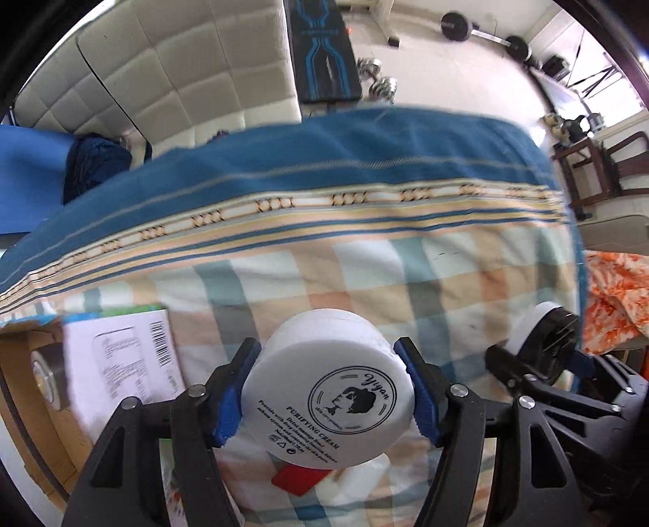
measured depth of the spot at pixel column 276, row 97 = 47 centimeters.
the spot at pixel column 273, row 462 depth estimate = 17 centimeters.
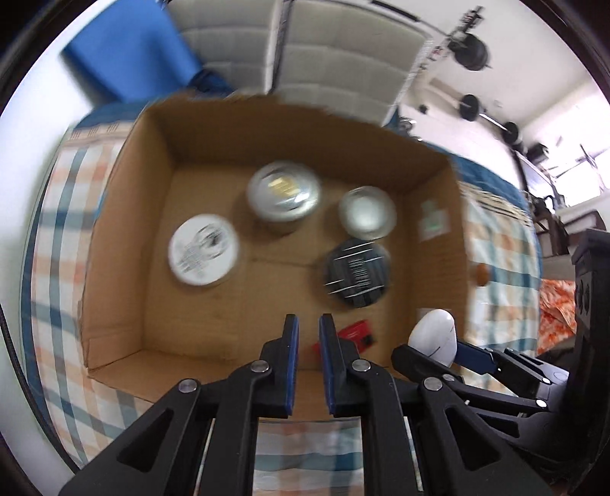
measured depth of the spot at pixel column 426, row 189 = 26 centimeters.
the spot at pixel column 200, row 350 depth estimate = 22 centimeters.
